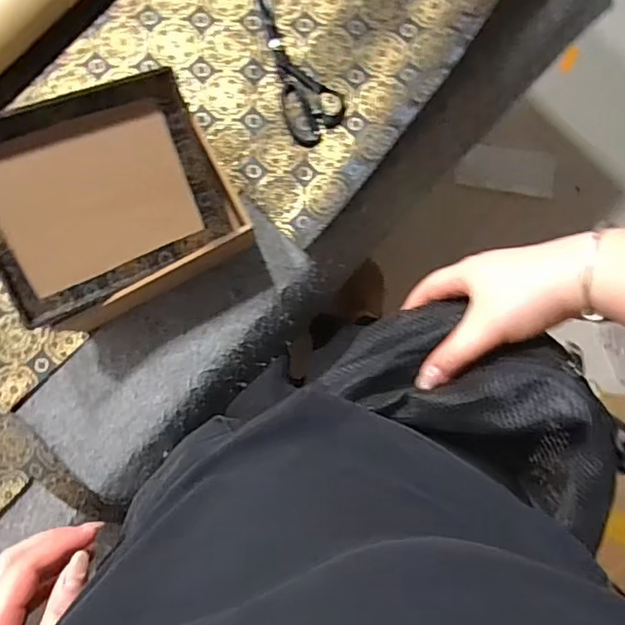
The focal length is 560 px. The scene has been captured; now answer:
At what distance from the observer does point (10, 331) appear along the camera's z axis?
720mm

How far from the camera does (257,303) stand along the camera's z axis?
742mm

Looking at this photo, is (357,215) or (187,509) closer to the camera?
(187,509)

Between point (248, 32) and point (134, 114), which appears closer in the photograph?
point (134, 114)

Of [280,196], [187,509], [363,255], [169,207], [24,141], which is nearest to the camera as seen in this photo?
[187,509]

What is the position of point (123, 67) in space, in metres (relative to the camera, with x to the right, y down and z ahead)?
(-0.250, -0.324, 0.744)

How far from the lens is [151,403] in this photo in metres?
0.726

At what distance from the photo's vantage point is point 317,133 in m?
0.752

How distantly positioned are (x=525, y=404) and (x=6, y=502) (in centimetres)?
66.2

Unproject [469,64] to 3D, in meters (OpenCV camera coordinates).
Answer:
(0.199, -0.315, 0.731)

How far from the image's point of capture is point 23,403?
71.8cm

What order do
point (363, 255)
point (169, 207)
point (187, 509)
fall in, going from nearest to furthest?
point (187, 509), point (169, 207), point (363, 255)

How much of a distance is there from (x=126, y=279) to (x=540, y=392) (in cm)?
46.9

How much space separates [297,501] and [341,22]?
0.682 m

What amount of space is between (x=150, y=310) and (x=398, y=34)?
1.620 feet

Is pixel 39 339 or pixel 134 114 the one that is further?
pixel 39 339

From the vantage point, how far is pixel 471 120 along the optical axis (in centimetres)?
79.6

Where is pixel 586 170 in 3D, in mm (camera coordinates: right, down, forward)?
(712, -368, 1490)

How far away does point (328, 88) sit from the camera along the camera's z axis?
2.487 ft

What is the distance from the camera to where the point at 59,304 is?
618mm

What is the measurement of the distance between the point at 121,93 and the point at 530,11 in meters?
0.544

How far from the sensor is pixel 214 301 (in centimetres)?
73.6

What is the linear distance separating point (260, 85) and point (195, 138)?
0.529 feet
